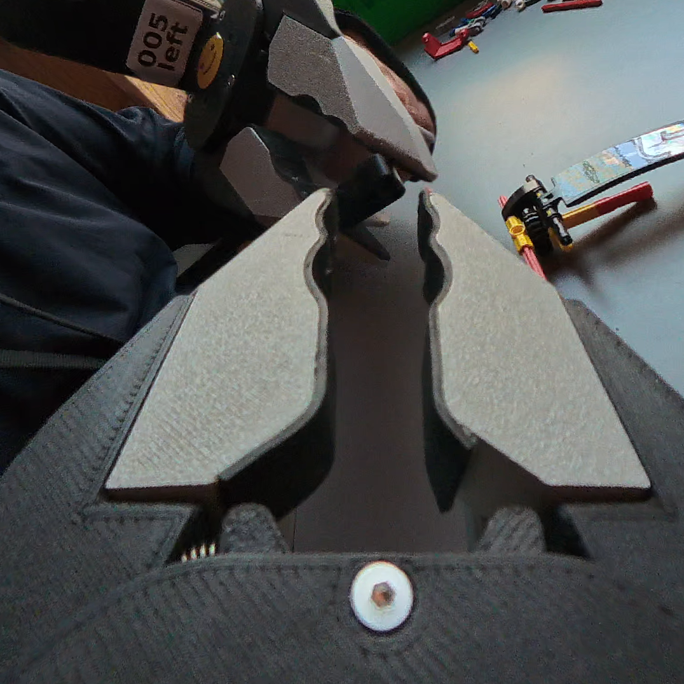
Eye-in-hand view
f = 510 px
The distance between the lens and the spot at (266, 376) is 82 mm.
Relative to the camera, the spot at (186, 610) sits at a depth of 56 mm.
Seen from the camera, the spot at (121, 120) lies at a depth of 433 mm.
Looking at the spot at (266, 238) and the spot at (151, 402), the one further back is the spot at (266, 238).
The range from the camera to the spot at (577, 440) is 71 mm.
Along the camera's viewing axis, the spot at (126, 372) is 84 mm out.
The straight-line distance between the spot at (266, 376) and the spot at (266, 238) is 40 mm.
